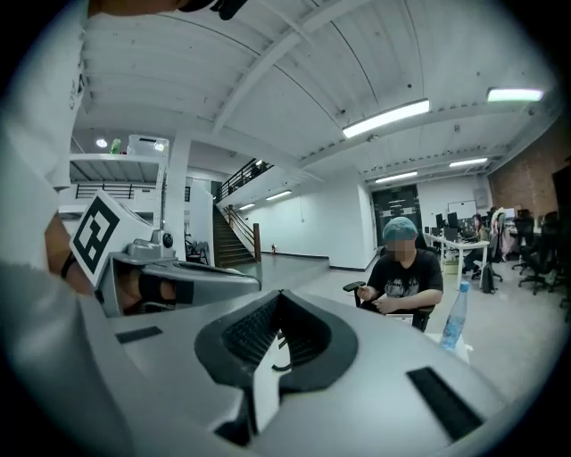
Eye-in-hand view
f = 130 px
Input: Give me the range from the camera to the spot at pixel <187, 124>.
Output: The spot at pixel <187, 124> sits about 137 cm away.
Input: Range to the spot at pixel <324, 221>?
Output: About 409 cm.
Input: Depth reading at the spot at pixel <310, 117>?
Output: It's roughly 174 cm from the lens.
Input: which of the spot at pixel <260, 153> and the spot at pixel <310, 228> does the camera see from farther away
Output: The spot at pixel <310, 228> is deeper.
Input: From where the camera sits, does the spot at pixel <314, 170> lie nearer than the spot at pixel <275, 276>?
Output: No
